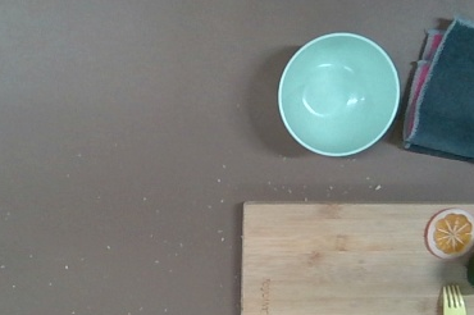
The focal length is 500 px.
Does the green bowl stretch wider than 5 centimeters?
Yes
